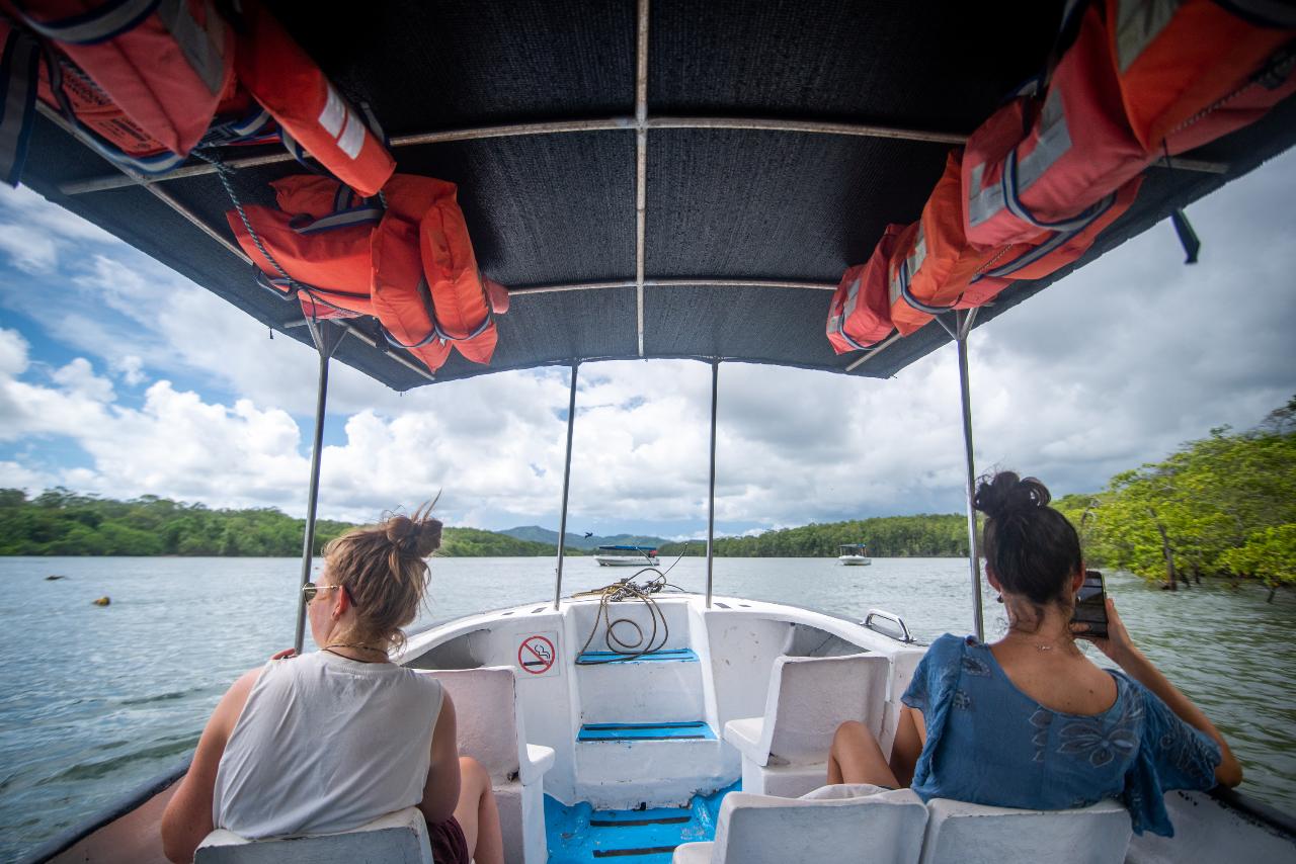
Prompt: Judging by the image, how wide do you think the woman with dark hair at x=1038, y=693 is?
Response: about 449 millimeters

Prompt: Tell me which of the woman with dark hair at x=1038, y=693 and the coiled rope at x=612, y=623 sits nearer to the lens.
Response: the woman with dark hair

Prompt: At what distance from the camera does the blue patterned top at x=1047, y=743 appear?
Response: about 870 millimeters

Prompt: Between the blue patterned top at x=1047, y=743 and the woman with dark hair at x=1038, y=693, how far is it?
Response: about 60 millimeters

